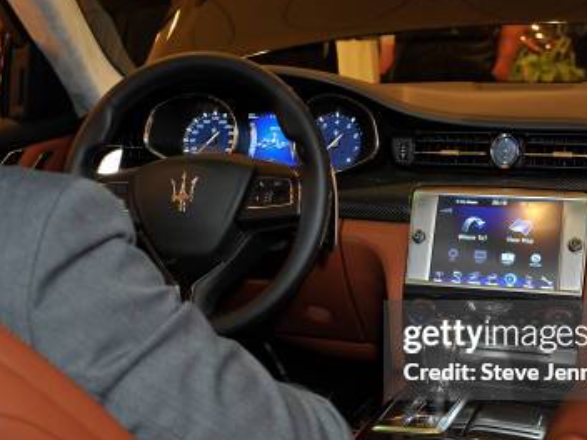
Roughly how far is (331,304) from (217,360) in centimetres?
148

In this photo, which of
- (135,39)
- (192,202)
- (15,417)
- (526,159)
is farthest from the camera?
(135,39)

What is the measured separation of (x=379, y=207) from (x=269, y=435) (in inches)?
52.0

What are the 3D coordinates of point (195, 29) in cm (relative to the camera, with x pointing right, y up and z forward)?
(-23, 45, 255)

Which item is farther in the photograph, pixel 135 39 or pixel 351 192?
pixel 135 39

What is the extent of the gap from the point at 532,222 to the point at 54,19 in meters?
1.13

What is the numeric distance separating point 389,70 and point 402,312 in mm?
617

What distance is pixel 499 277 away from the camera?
2.11 meters

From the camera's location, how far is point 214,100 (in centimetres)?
217

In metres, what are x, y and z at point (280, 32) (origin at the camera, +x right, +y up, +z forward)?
(-0.03, 0.44, 2.53)

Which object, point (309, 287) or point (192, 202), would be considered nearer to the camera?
point (192, 202)

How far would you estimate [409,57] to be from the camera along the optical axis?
8.30 feet

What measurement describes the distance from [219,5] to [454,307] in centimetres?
93

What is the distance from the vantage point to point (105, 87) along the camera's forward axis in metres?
2.46

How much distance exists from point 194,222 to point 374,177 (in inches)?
24.1

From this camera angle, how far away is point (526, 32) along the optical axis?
2.40 meters

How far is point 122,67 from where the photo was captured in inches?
101

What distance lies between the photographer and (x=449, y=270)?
2153mm

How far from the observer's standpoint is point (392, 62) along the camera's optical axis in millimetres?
2542

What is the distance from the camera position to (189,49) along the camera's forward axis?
2.50 m

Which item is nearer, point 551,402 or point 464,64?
point 551,402

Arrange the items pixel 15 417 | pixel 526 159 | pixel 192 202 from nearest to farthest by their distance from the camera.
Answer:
pixel 15 417
pixel 192 202
pixel 526 159

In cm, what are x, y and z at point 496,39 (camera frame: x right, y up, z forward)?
(45, 40, 243)
